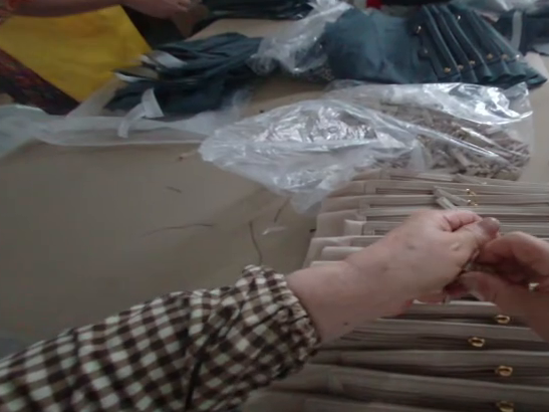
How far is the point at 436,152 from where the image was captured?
1.212 ft

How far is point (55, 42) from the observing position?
84.5 cm

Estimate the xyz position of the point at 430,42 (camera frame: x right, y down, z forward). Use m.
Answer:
(0.265, -0.390, 0.487)

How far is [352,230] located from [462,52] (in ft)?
1.481

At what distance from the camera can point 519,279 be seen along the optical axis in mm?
187

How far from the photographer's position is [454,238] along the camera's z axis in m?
0.178

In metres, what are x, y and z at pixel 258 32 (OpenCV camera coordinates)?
(-0.035, -0.590, 0.845)

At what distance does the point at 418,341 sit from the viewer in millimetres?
235

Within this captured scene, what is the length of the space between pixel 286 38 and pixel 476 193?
49.3 centimetres

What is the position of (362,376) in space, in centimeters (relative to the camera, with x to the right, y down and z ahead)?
(6.5, 16.9, 23.5)

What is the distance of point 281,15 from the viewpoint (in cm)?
85.8

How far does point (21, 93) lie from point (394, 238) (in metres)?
1.034

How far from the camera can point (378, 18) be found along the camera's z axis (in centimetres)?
55.6

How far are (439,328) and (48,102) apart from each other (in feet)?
3.416

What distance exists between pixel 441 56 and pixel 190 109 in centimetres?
46.1

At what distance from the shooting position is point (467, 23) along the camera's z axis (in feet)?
1.563

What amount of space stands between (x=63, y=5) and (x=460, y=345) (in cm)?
88.6

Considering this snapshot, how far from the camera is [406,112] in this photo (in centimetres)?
41.2
